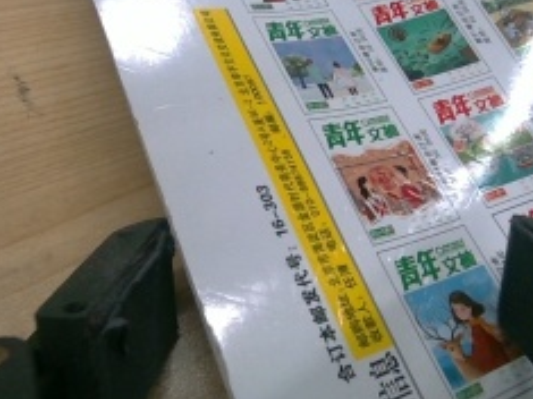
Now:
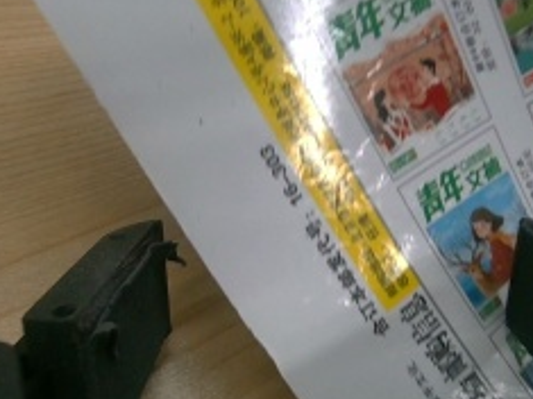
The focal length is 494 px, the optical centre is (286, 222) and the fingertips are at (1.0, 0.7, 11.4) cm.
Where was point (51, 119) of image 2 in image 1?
[112, 77]
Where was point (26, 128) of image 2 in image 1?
[89, 86]
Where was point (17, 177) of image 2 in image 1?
[84, 132]
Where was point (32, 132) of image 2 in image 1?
[96, 90]
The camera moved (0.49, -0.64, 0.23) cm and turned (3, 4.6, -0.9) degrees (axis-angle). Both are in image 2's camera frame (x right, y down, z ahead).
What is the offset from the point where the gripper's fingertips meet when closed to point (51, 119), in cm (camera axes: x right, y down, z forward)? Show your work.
Same point in image 1: (112, 77)
Lens distortion: small
Corrected for the turn = (112, 77) rotated by (-3, -4.6, 0.9) degrees = (71, 98)
Disparity in y = 98 − 119 = -21 px
Pixels from centre = 98 − 222 = -124 px
Depth = (focal length × move down − pixels from centre × move ahead) / disparity = (494 × (-0.64) − (-124) × 0.23) / (-21) = (-316.16 − (-28.52)) / (-21) = -287.64 / (-21) = 13.7 cm
Right of the camera = (x − centre x) × depth / focal length = (51 − 286) × 13.7 / 494 = -6.5 cm
Down from the camera = (y − centre y) × depth / focal length = (119 − 222) × 13.7 / 494 = -2.9 cm
From the fingertips = (right, down, depth) − fingertips = (-6.5, -2.9, 13.7) − (1.0, 0.7, 11.4) = (-7.5, -3.6, 2.3) cm
Would closing now pinch that exact spot? no
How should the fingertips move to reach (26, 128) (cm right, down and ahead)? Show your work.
Same point in image 1: (89, 86)
Lens distortion: small
Corrected for the turn = (89, 86) rotated by (-3, -4.6, 0.9) degrees = (46, 106)
Disparity in y = 106 − 128 = -22 px
Pixels from centre = 106 − 222 = -116 px
Depth = (focal length × move down − pixels from centre × move ahead) / disparity = (494 × (-0.64) − (-116) × 0.23) / (-22) = (-316.16 − (-26.68)) / (-22) = -289.48 / (-22) = 13.2 cm
Right of the camera = (x − centre x) × depth / focal length = (26 − 286) × 13.2 / 494 = -6.9 cm
Down from the camera = (y − centre y) × depth / focal length = (128 − 222) × 13.2 / 494 = -2.5 cm
From the fingertips = (right, down, depth) − fingertips = (-6.9, -2.5, 13.2) − (1.0, 0.7, 11.4) = (-7.9, -3.2, 1.8) cm
Would closing now pinch that exact spot? no
